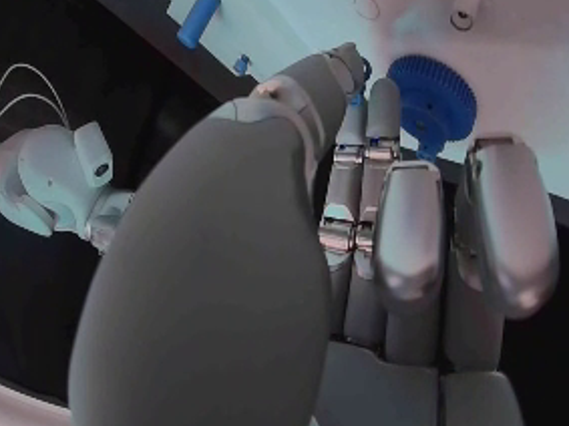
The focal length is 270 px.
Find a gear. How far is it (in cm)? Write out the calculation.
Location: (431, 99)
Edge pixels: (401, 56), (458, 139)
Span in the image = sqrt((458 - 401)**2 + (139 - 56)**2) = 101 px
Actual span ~ 5.4 cm
Depth = focal length * actual span / span in the image = 270 * 5.4 / 101 = 14.4 cm
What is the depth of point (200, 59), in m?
0.441
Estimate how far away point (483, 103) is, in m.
0.133
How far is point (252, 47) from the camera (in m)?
0.233
